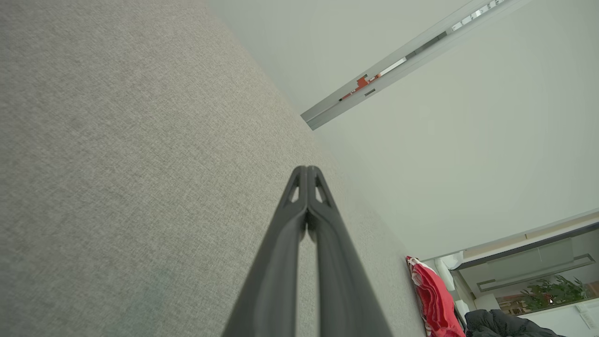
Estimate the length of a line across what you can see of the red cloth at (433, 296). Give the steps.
Real size ≈ 6.6 cm
Opposite edges: (421, 301), (448, 292)
Size in the image = sqrt((448 - 421)^2 + (301 - 292)^2) = 28 px
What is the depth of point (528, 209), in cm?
92.3
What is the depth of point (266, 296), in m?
0.053
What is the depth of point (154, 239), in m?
0.156
